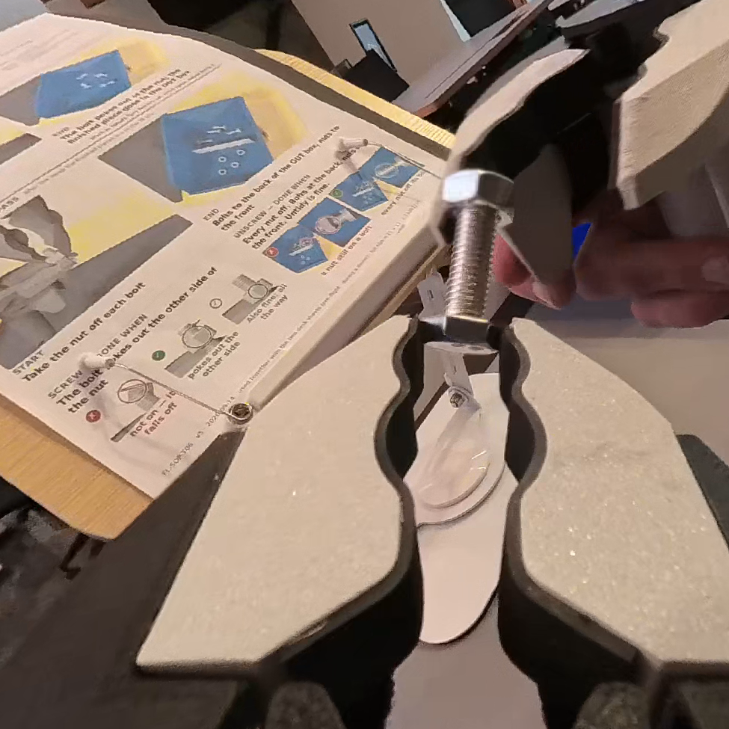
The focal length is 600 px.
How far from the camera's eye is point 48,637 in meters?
0.071

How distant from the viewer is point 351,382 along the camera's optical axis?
0.107m

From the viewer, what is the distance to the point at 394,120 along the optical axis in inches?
17.40

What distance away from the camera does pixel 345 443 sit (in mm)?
93

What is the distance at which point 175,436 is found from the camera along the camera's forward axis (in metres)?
0.311

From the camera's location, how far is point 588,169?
19.1 cm

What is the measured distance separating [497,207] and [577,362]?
0.048 metres

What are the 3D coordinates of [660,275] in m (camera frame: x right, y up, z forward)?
(0.104, 0.031, 0.197)

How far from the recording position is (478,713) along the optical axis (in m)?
0.297

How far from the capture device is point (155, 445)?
309 millimetres

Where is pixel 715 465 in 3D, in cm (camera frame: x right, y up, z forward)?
(5.1, -1.5, 8.0)

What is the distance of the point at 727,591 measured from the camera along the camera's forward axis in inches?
2.48

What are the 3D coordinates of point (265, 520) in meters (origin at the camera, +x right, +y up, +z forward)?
(-0.012, -0.020, 0.081)
